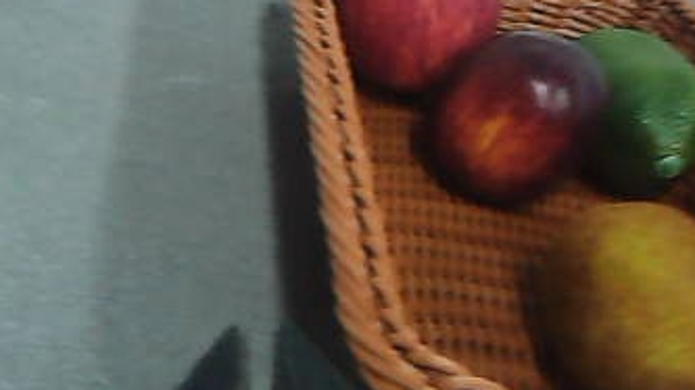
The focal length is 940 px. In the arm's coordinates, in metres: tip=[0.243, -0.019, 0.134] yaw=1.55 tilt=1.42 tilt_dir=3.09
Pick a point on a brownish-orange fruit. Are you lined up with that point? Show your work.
Brownish-orange fruit: pixel (654, 309)
Spot straight below the gripper: below the image
Offset right in the image ≈ 0.124 m
Offset up in the image ≈ 0.112 m
Image right, in the arm's axes = (cos(yaw), sin(yaw)) = (cos(1.55), sin(1.55)) = (0.021, 1.000)
Image up, in the arm's axes = (-sin(yaw), cos(yaw)) = (-1.000, 0.021)
Move = offset right × image right + offset up × image up = 0.124 × (0.021, 1.000) + 0.112 × (-1.000, 0.021) = (-0.109, 0.126) m
Target = tip + move = (0.243, -0.019) + (-0.109, 0.126) = (0.134, 0.107) m
Length of the move = √((-0.109)² + 0.126²) = 0.167 m
Lined up (within 0.02 m)? 0.167 ≥ 0.02, so no
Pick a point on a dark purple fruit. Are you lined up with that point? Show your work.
Dark purple fruit: pixel (512, 113)
Spot straight below the gripper: below the image
Offset right in the image ≈ 0.099 m
Offset up in the image ≈ 0.196 m
Image right, in the arm's axes = (cos(yaw), sin(yaw)) = (cos(1.55), sin(1.55)) = (0.021, 1.000)
Image up, in the arm's axes = (-sin(yaw), cos(yaw)) = (-1.000, 0.021)
Move = offset right × image right + offset up × image up = 0.099 × (0.021, 1.000) + 0.196 × (-1.000, 0.021) = (-0.194, 0.103) m
Target = tip + move = (0.243, -0.019) + (-0.194, 0.103) = (0.049, 0.084) m
Length of the move = √((-0.194)² + 0.103²) = 0.220 m
Lined up (within 0.02 m)? 0.220 ≥ 0.02, so no
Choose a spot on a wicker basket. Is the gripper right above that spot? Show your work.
Wicker basket: pixel (456, 313)
Spot straight below the gripper: below the image
Offset right in the image ≈ 0.083 m
Offset up in the image ≈ 0.141 m
Image right, in the arm's axes = (cos(yaw), sin(yaw)) = (cos(1.55), sin(1.55)) = (0.021, 1.000)
Image up, in the arm's axes = (-sin(yaw), cos(yaw)) = (-1.000, 0.021)
Move = offset right × image right + offset up × image up = 0.083 × (0.021, 1.000) + 0.141 × (-1.000, 0.021) = (-0.139, 0.086) m
Target = tip + move = (0.243, -0.019) + (-0.139, 0.086) = (0.104, 0.067) m
Length of the move = √((-0.139)² + 0.086²) = 0.163 m
Lined up (within 0.02 m)? 0.163 ≥ 0.02, so no
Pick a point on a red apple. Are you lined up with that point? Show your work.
Red apple: pixel (420, 1)
Spot straight below the gripper: below the image
Offset right in the image ≈ 0.071 m
Offset up in the image ≈ 0.252 m
Image right, in the arm's axes = (cos(yaw), sin(yaw)) = (cos(1.55), sin(1.55)) = (0.021, 1.000)
Image up, in the arm's axes = (-sin(yaw), cos(yaw)) = (-1.000, 0.021)
Move = offset right × image right + offset up × image up = 0.071 × (0.021, 1.000) + 0.252 × (-1.000, 0.021) = (-0.251, 0.076) m
Target = tip + move = (0.243, -0.019) + (-0.251, 0.076) = (-0.008, 0.057) m
Length of the move = √((-0.251)² + 0.076²) = 0.262 m
Lined up (within 0.02 m)? 0.262 ≥ 0.02, so no
